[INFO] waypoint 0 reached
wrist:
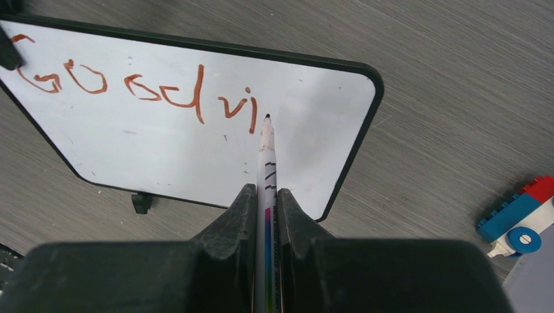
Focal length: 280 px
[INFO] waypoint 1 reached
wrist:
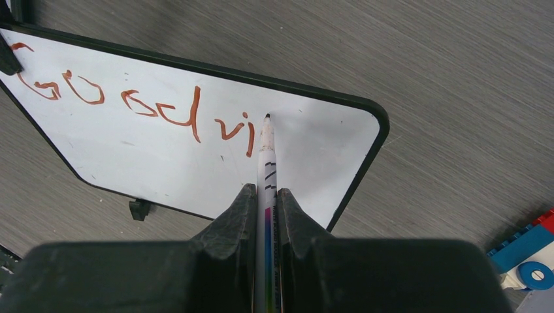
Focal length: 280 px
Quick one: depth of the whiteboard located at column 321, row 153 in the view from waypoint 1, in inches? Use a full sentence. Along the camera's viewing axis, the whiteboard located at column 321, row 153 in the view from waypoint 1 is 8.1 in out.
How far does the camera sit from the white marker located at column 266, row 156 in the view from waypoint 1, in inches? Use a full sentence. The depth of the white marker located at column 266, row 156 in the view from waypoint 1 is 5.6 in.
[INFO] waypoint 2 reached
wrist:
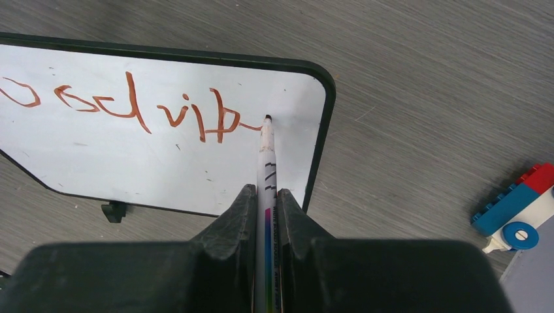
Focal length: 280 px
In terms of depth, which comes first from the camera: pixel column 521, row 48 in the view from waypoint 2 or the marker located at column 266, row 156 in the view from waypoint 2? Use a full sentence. Between pixel column 521, row 48 in the view from waypoint 2 and the marker located at column 266, row 156 in the view from waypoint 2, the one that comes first in depth is the marker located at column 266, row 156 in the view from waypoint 2.
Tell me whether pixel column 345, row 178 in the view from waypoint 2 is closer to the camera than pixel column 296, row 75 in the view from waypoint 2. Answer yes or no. no
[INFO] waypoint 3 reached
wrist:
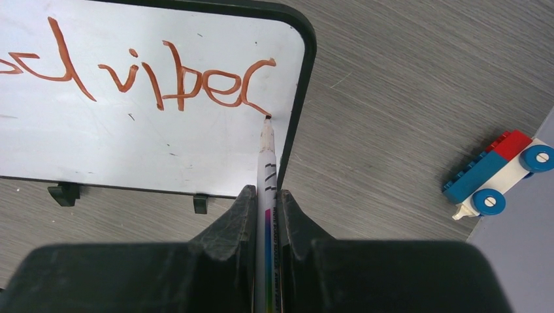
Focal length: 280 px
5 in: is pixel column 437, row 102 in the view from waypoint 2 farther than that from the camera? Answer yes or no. yes
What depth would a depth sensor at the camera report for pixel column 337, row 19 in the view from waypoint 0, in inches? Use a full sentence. The distance from the camera to pixel column 337, row 19 in the view from waypoint 0 comes out to 13.7 in.
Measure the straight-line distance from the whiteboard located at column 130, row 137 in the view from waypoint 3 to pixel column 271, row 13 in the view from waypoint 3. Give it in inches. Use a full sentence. The actual distance between the whiteboard located at column 130, row 137 in the view from waypoint 3 and pixel column 271, row 13 in the view from waypoint 3 is close to 5.8 in.
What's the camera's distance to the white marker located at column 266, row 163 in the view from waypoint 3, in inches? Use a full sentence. The white marker located at column 266, row 163 in the view from waypoint 3 sits 5.7 in from the camera.
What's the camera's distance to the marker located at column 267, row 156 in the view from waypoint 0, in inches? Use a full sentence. The marker located at column 267, row 156 in the view from waypoint 0 sits 5.8 in from the camera.
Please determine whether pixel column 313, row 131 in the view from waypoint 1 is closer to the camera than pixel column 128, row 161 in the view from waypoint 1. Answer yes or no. yes
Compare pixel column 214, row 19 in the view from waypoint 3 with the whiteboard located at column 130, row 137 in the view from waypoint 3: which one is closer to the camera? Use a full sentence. Depth-wise, of pixel column 214, row 19 in the view from waypoint 3 and the whiteboard located at column 130, row 137 in the view from waypoint 3, the nearer is pixel column 214, row 19 in the view from waypoint 3.
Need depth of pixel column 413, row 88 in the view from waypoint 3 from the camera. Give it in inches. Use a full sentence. Along the camera's viewing axis, pixel column 413, row 88 in the view from waypoint 3 is 12.2 in out.
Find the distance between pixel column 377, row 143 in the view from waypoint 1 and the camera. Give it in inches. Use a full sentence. The z-distance from the camera to pixel column 377, row 143 in the view from waypoint 1 is 7.4 in.
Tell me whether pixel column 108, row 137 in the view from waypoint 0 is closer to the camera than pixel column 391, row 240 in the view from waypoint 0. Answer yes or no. no
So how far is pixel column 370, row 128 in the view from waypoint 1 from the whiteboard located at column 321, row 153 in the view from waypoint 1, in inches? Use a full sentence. The actual distance between pixel column 370, row 128 in the view from waypoint 1 and the whiteboard located at column 321, row 153 in the view from waypoint 1 is close to 1.7 in.
